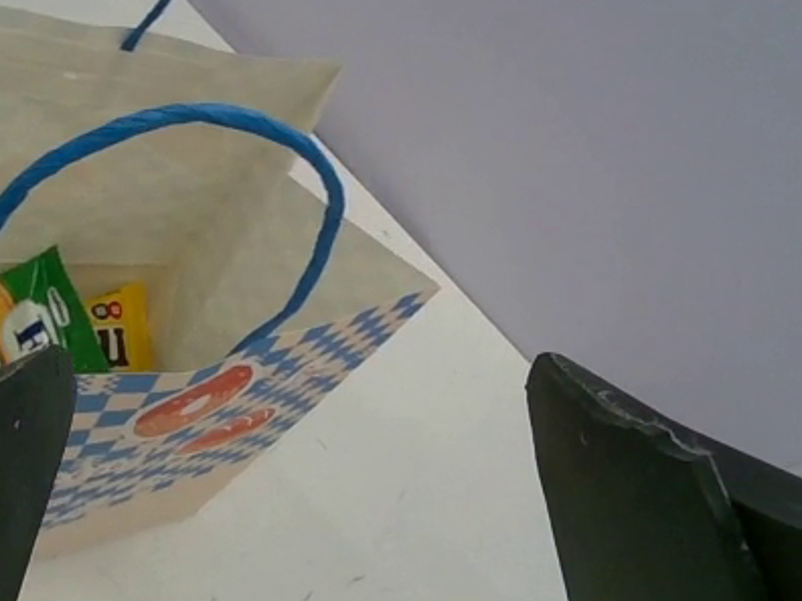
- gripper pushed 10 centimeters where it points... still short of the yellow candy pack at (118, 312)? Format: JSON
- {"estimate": true}
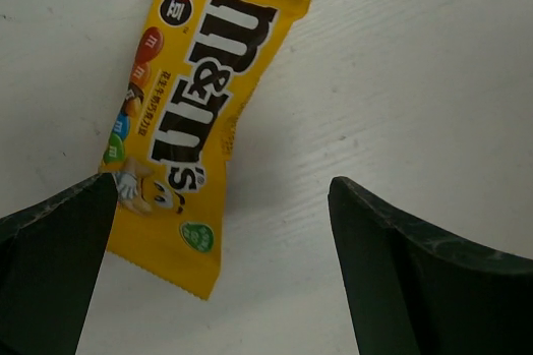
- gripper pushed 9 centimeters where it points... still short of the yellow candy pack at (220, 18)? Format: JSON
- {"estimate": false}
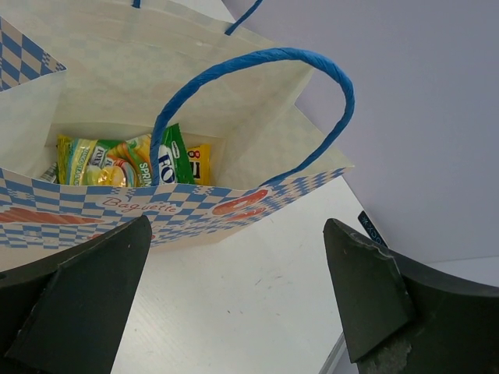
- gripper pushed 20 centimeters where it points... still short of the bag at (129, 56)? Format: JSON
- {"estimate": false}
